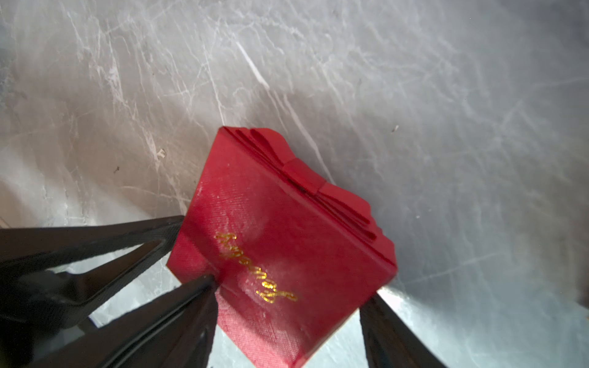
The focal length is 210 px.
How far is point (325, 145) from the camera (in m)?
0.110
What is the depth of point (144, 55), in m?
0.145
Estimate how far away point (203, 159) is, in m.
0.139
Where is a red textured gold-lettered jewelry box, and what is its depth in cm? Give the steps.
Pixel: (286, 223)
Edge pixels: (202, 172), (345, 320)
Size in the image = √((345 − 202)² + (320 − 172)²) = 206 px
Real size ≈ 8.1 cm
Depth = focal length × real size ÷ size in the image = 210 × 8.1 ÷ 206 = 8.3 cm
